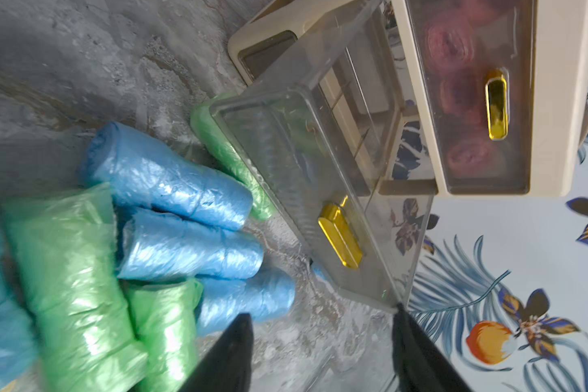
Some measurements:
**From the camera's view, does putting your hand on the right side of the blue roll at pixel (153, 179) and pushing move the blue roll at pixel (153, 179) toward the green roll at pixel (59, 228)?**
yes

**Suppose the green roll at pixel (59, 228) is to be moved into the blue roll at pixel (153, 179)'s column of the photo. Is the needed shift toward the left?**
no

